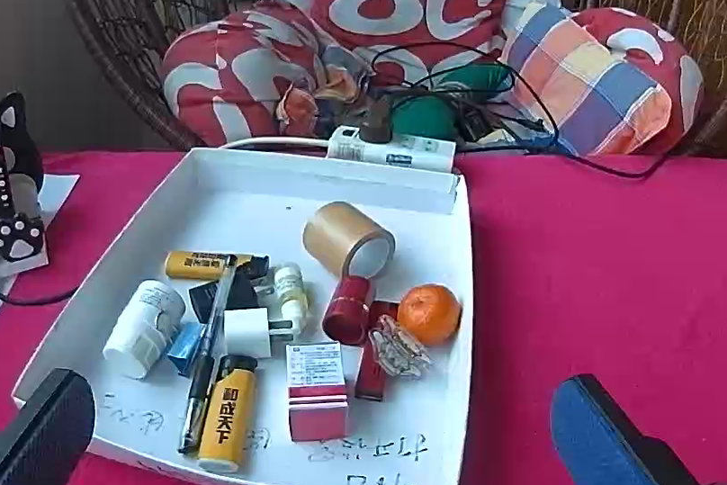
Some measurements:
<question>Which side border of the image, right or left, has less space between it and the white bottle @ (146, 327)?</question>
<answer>left</answer>
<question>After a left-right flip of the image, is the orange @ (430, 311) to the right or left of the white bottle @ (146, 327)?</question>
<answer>left</answer>
